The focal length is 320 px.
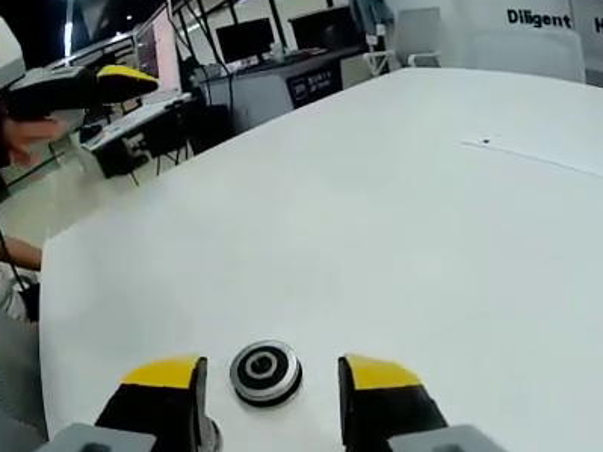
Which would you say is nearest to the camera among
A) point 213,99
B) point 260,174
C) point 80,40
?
point 260,174

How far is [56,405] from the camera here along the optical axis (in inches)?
6.80

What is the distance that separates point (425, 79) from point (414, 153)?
0.536 m

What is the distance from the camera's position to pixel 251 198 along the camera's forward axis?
1.319ft

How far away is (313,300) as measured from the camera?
238 millimetres

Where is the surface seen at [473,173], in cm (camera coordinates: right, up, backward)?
(20.3, 5.8, -33.4)

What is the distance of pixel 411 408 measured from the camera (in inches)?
2.93

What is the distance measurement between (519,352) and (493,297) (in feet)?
0.164

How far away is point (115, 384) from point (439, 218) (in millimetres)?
311

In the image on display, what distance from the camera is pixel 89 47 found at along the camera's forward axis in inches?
138.23

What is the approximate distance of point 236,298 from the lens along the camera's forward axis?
10.09 inches

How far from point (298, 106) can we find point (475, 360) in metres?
2.179

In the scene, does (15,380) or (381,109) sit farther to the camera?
(381,109)

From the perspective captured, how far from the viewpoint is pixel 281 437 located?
0.495 feet

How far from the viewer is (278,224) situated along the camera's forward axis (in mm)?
338

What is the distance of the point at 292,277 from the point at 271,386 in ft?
0.366

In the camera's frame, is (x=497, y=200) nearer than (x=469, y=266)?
No

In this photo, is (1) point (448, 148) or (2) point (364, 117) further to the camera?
(2) point (364, 117)

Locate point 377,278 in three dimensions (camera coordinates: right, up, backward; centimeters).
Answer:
(5.9, -4.1, -24.2)

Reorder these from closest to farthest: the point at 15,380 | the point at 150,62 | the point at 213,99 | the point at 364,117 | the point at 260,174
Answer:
the point at 15,380
the point at 260,174
the point at 364,117
the point at 150,62
the point at 213,99

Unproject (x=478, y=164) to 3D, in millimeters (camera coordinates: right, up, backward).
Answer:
(221, 72, -349)

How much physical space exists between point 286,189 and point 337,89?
6.938 ft

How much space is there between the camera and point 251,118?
241.0cm
